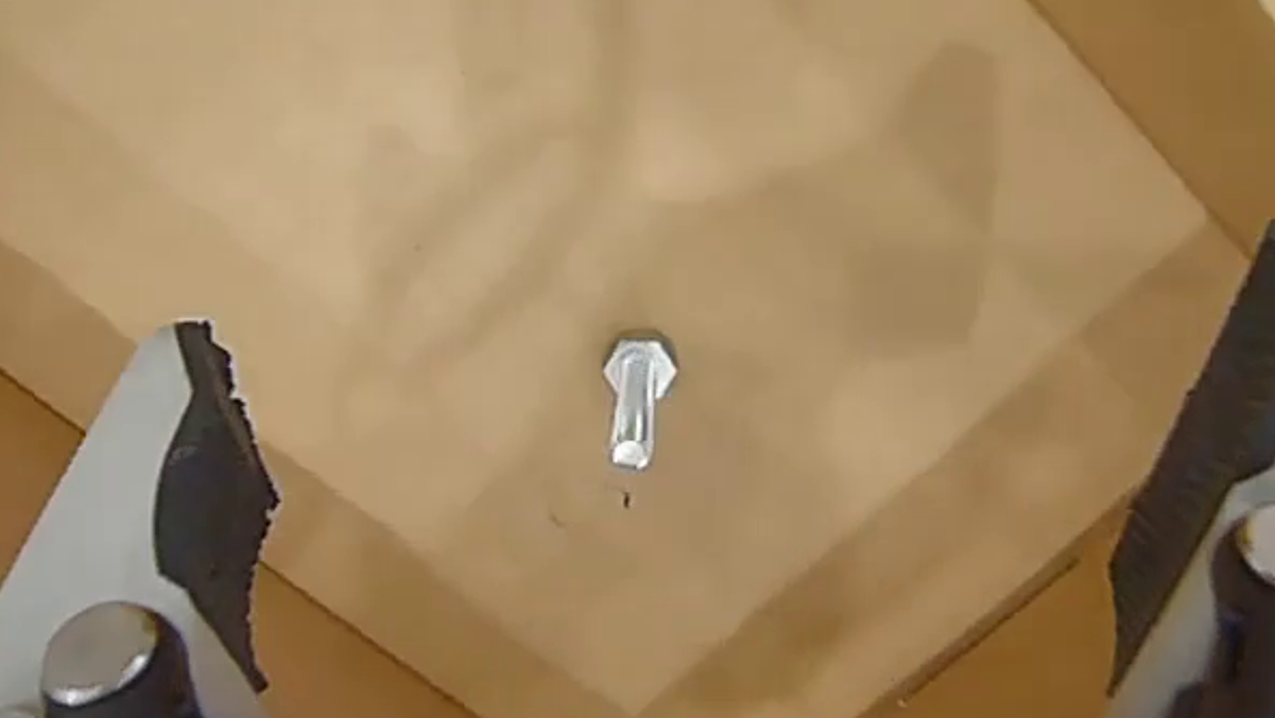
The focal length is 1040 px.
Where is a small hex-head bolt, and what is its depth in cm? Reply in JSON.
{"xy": [635, 403], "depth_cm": 21.4}
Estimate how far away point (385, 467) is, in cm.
22.4
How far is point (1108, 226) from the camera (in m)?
0.214
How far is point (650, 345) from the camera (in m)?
0.212
